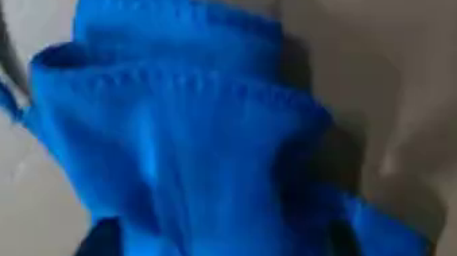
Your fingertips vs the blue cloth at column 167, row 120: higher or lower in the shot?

lower

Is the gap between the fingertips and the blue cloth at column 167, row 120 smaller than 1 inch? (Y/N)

N

